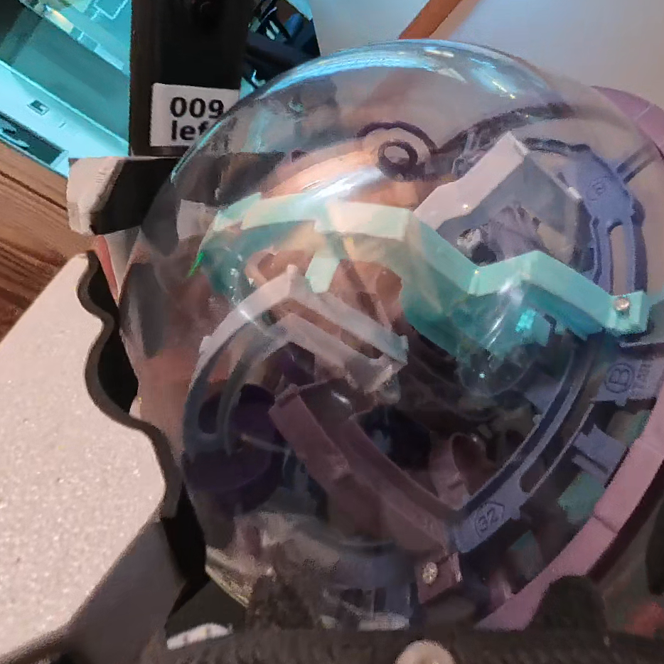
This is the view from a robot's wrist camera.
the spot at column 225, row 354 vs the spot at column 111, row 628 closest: The spot at column 111, row 628.
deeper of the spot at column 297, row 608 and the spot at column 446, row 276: The spot at column 446, row 276.
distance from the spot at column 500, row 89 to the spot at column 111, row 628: 12 cm.
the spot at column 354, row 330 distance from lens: 11 cm.
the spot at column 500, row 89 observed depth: 12 cm.
